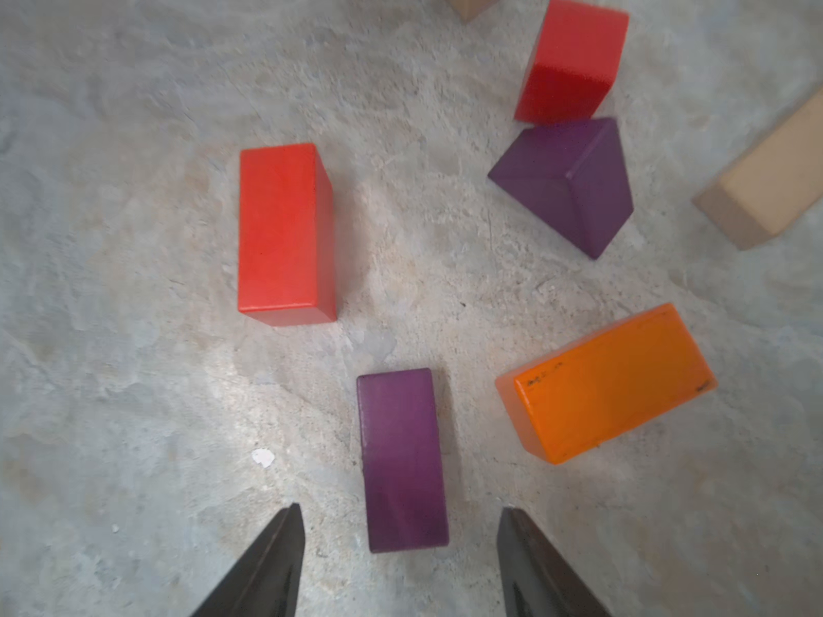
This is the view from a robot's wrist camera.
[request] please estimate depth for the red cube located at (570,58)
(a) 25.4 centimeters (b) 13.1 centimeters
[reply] b
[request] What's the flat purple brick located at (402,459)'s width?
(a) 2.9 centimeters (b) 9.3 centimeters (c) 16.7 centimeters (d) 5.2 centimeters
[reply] a
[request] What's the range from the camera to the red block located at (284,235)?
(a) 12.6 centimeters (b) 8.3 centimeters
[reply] a
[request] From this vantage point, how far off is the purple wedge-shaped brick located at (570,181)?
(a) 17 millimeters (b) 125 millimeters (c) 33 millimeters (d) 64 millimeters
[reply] b
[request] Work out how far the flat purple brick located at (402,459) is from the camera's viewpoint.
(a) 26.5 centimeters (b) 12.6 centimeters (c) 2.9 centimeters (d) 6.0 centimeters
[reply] b
